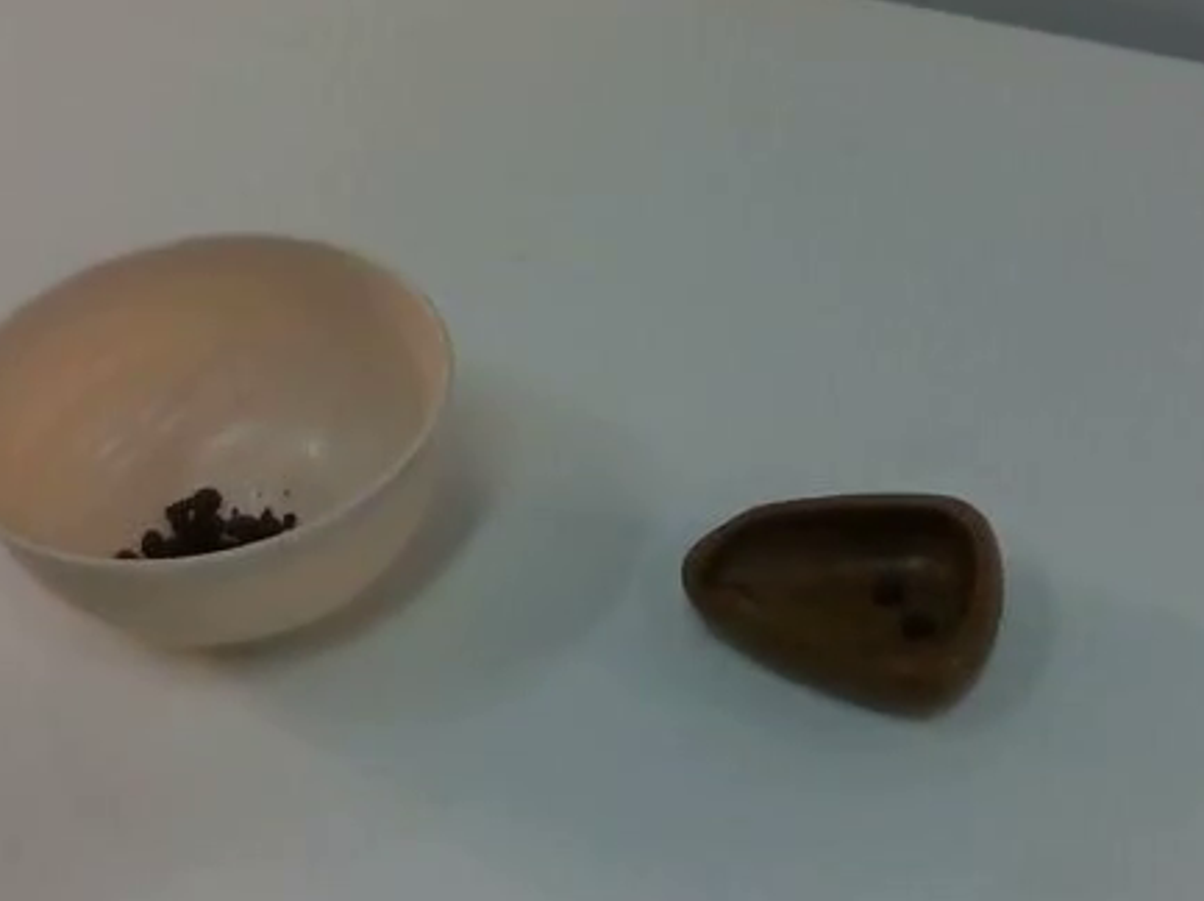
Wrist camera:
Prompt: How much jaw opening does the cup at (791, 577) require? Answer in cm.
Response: 9.0 cm

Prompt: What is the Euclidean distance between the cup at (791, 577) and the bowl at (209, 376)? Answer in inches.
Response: 8.0 in

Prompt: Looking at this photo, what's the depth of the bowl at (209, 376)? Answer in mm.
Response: 554 mm

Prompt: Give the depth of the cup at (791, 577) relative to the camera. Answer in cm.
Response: 51.6 cm

